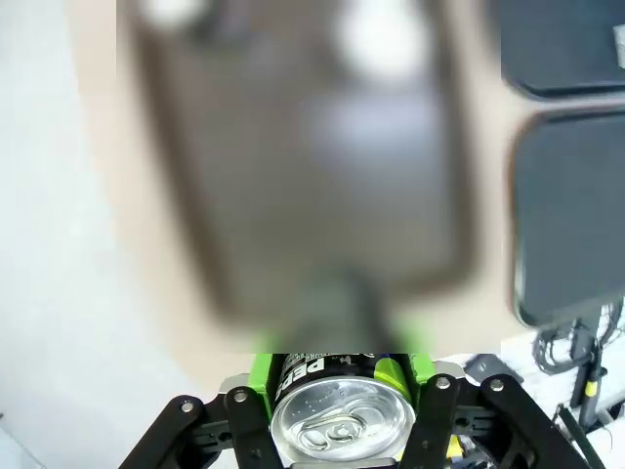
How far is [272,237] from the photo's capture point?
35.9 cm

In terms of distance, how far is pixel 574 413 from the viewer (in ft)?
2.135

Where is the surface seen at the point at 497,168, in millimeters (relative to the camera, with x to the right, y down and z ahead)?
(190, -73, 325)

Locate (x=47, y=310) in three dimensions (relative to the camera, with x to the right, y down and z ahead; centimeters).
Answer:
(-40.1, 10.7, 42.3)

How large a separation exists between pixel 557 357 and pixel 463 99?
0.600 meters

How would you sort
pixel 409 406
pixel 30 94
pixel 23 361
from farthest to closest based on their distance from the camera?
pixel 23 361, pixel 30 94, pixel 409 406

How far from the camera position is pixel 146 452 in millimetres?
93

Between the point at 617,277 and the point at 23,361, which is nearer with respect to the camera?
the point at 617,277

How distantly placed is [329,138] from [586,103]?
29.8 cm

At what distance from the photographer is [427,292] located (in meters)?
0.376

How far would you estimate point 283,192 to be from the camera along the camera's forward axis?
0.341 m

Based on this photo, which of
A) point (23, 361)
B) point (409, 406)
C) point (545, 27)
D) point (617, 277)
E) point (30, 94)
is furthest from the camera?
point (23, 361)

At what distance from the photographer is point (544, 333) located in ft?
1.829

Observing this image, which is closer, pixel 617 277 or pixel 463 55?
pixel 463 55

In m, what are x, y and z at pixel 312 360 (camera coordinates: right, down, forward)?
(0.000, 0.051, 0.144)

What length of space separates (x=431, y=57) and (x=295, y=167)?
169 millimetres

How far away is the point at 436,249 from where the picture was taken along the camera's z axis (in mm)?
356

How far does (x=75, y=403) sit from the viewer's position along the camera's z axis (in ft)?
1.648

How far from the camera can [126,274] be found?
38.8cm

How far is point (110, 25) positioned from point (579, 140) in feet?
1.724

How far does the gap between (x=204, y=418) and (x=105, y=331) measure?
0.403 meters

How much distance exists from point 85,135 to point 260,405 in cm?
35.8
